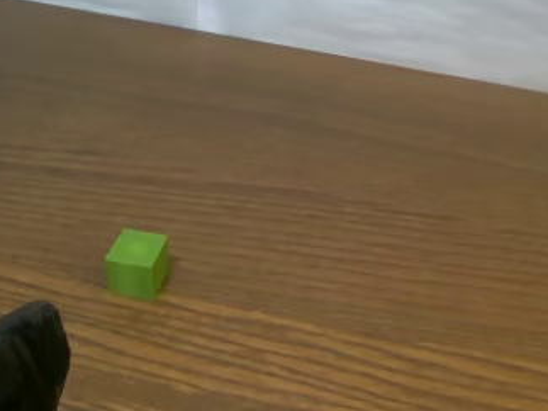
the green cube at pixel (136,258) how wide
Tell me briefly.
Something like 3.5cm.
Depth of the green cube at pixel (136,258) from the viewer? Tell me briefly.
I'd estimate 30.6cm.
